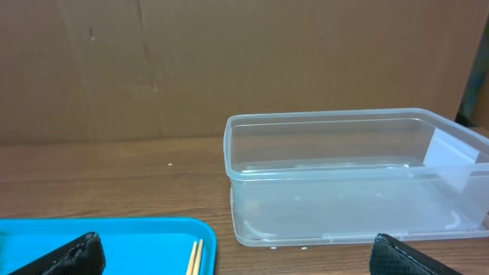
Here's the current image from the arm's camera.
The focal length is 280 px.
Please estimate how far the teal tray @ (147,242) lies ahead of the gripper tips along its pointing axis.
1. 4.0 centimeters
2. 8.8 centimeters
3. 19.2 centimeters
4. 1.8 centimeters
3.
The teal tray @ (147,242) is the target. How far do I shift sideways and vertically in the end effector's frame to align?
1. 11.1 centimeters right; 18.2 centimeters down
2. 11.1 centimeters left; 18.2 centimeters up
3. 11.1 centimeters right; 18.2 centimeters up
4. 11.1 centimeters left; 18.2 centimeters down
4.
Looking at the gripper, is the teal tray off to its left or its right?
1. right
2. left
2.
